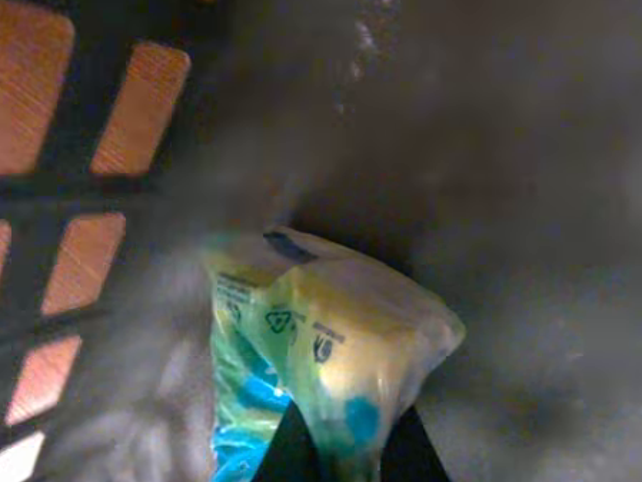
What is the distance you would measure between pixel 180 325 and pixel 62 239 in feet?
0.13

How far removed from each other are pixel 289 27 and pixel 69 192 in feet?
0.17

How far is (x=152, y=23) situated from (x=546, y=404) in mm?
105

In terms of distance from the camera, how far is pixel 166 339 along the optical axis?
12.6cm

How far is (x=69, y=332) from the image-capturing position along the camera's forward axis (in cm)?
11.4

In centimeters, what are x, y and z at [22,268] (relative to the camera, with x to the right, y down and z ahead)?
(-5.6, 0.5, 9.1)

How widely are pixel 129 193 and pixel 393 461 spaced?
7.8cm

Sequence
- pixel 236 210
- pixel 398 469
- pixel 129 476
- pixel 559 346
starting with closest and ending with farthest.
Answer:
pixel 398 469
pixel 559 346
pixel 236 210
pixel 129 476

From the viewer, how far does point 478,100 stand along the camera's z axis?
85 mm

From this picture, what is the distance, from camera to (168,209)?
112 mm

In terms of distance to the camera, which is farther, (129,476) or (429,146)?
(129,476)

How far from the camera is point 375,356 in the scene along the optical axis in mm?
74

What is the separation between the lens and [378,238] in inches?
3.88

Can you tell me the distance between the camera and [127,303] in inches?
4.79

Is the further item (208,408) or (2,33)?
(208,408)

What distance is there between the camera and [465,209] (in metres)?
0.09

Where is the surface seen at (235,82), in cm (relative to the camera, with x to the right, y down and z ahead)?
(-1.8, -3.3, 10.0)

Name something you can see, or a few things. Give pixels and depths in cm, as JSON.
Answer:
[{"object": "yellow-green packet", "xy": [328, 333], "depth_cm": 7.8}]
